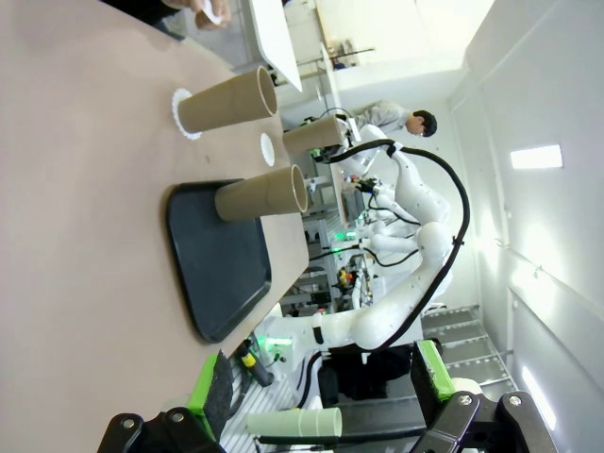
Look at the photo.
[request] The surface at <16, 236> vs the surface at <279, 362>: is the first one nearer the camera? Write 1 for yes and 0 for no.
[reply] 1
[request] How far is the surface at <334, 242> from where the picture was taken?
[reply] 265 centimetres.
[request] delta depth the surface at <554, 352> vs the surface at <128, 324>?
[reply] 224 centimetres.
